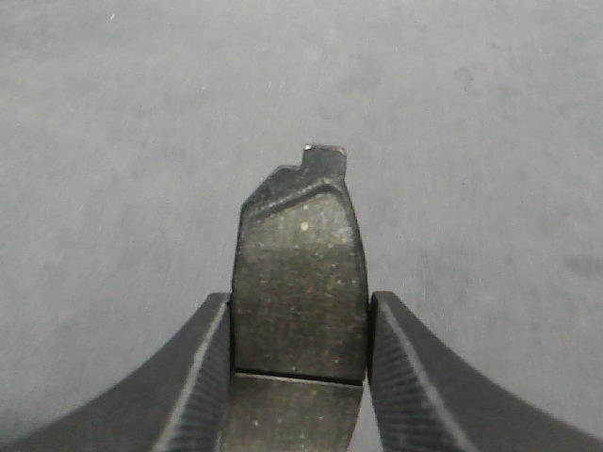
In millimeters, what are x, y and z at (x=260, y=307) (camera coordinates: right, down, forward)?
(-10, 24, 115)

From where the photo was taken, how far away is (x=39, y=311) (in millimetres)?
365

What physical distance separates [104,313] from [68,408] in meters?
0.068

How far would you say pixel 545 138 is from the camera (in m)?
0.440

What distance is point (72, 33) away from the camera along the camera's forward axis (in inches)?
21.84

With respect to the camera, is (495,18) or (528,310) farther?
(495,18)

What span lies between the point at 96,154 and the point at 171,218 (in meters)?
0.112

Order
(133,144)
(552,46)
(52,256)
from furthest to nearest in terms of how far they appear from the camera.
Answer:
(552,46)
(133,144)
(52,256)

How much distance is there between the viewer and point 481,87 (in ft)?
1.575

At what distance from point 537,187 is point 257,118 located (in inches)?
10.44

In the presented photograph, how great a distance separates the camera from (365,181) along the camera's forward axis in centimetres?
41.6

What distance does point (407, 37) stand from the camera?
53.0 centimetres

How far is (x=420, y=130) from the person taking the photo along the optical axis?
449 mm

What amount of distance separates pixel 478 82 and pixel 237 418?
458 mm

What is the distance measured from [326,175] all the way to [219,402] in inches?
2.42

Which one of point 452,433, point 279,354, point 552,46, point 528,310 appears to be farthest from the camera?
point 552,46

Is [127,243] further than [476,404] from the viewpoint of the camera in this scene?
Yes

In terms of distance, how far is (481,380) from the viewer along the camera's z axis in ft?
0.259

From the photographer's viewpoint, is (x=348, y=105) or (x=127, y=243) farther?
(x=348, y=105)

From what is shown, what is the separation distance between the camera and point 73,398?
32.9cm

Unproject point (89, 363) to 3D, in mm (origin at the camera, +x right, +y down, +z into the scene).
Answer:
(-153, 111, 340)

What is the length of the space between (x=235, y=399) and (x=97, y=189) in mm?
358

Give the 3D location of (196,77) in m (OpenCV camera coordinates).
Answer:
(-0.112, -0.143, 0.501)
